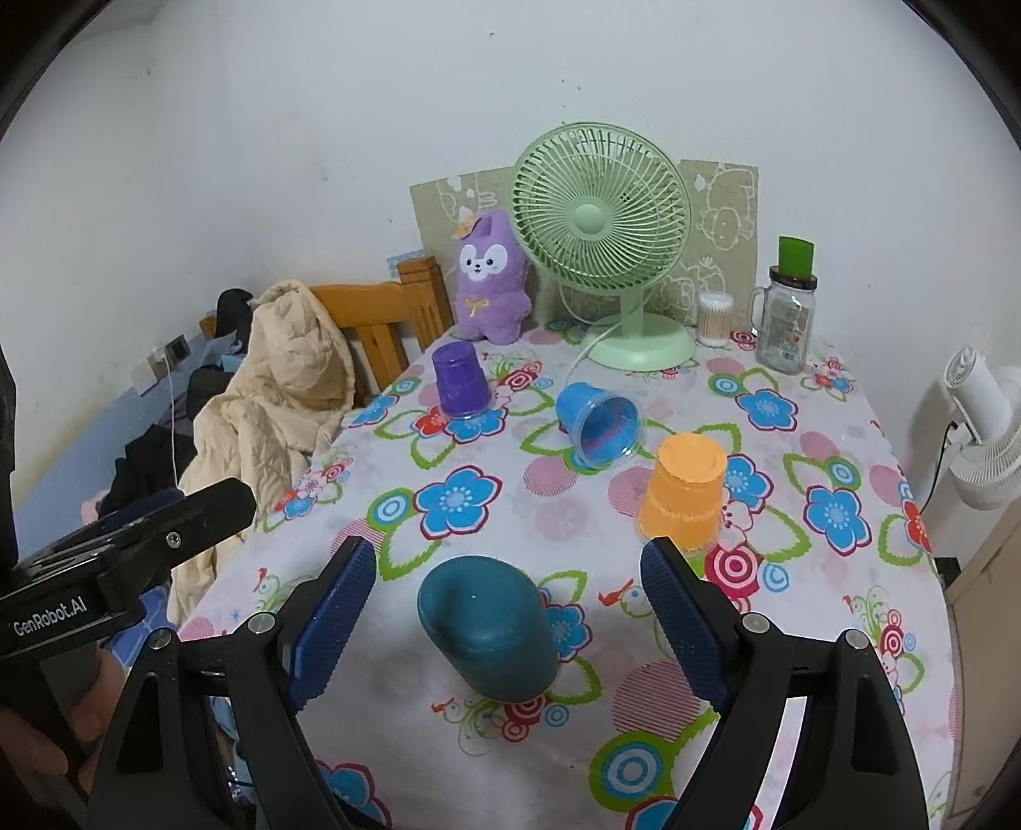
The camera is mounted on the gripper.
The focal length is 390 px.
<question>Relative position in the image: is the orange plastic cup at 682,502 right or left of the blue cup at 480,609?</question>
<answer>right</answer>
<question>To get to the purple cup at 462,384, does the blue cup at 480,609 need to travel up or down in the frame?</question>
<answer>up</answer>
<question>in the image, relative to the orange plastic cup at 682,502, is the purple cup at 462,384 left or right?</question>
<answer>left</answer>
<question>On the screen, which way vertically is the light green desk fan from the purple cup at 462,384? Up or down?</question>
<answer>up</answer>
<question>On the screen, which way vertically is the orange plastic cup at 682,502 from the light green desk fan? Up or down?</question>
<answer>down</answer>
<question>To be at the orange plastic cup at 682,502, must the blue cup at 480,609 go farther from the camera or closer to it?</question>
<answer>farther</answer>
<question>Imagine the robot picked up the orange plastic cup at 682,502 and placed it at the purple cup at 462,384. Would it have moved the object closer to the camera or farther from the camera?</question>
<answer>farther</answer>
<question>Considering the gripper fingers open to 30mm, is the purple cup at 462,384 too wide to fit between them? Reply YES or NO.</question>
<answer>YES</answer>
